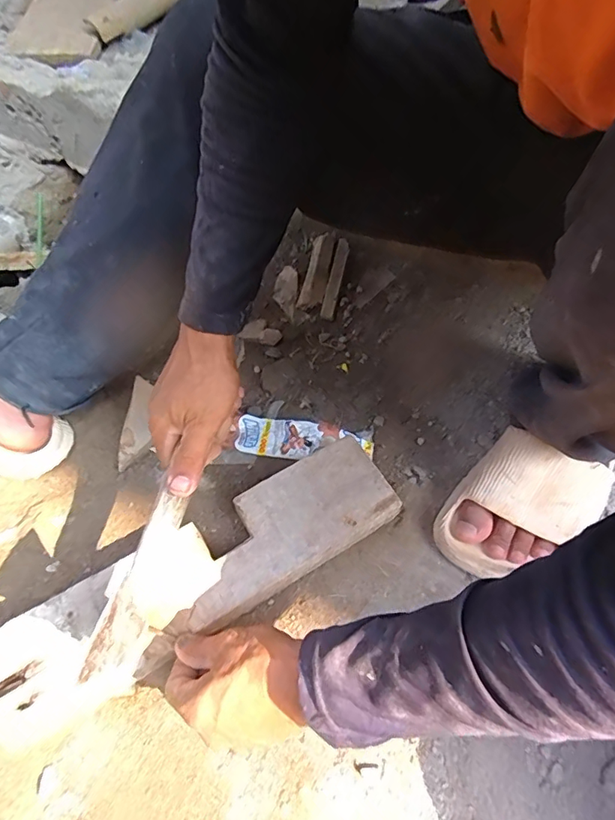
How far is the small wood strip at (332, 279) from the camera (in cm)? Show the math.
Edges: (345, 239), (325, 320)
True span ~ 11.9 cm
Span in the image = sqrt((345 - 325)**2 + (320 - 239)**2) = 83 px
Focal length ~ 490 px
Depth = focal length * true span / span in the image = 490 * 11.9 / 83 = 70.3 cm
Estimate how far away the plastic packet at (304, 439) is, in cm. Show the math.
Edges: (235, 433), (374, 448)
True span ~ 16.8 cm
Span in the image = sqrt((374 - 235)**2 + (448 - 433)**2) = 140 px
Depth = focal length * true span / span in the image = 490 * 16.8 / 140 = 58.8 cm
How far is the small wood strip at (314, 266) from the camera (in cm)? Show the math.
Edges: (328, 232), (307, 308)
True span ~ 11.4 cm
Span in the image = sqrt((328 - 307)**2 + (308 - 232)**2) = 79 px
Depth = focal length * true span / span in the image = 490 * 11.4 / 79 = 70.7 cm
